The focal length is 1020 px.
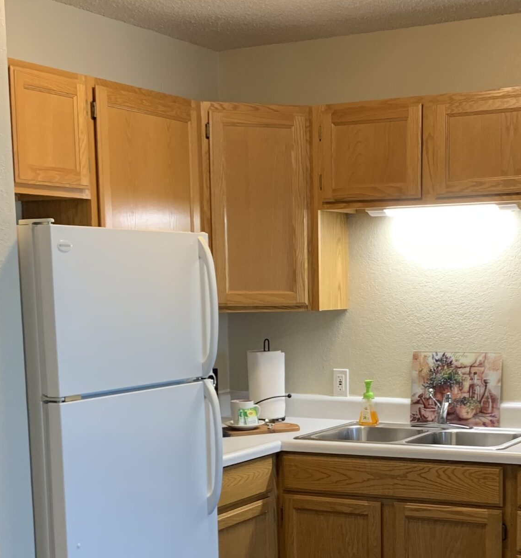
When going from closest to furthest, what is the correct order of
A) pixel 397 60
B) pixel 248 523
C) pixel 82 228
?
pixel 82 228, pixel 248 523, pixel 397 60

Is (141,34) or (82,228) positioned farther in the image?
(141,34)

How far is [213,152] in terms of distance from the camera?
401 cm

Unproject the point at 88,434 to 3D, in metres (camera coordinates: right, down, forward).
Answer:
(-0.45, 0.41, 2.68)

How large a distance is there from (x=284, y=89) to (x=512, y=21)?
1020mm

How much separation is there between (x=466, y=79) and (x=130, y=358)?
196 centimetres

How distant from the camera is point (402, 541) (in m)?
3.49

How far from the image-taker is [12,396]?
8.63ft

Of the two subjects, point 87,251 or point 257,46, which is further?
point 257,46

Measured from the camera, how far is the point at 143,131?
376cm

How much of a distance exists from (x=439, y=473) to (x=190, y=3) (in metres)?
1.93

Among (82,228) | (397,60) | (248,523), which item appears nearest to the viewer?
(82,228)

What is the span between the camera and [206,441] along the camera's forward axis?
10.2 feet

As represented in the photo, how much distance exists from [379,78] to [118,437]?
212 centimetres

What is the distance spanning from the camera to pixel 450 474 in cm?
340

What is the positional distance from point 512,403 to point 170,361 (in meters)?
1.61

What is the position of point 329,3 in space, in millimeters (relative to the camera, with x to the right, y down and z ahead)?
(257, -997, 3829)

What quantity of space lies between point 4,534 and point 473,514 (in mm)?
1585

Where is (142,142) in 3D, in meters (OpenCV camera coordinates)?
(-0.41, -0.48, 3.75)

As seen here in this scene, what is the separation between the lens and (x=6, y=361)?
103 inches

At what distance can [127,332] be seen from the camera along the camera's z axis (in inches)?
111

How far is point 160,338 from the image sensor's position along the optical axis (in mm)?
2935

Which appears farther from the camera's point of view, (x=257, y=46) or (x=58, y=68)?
(x=257, y=46)
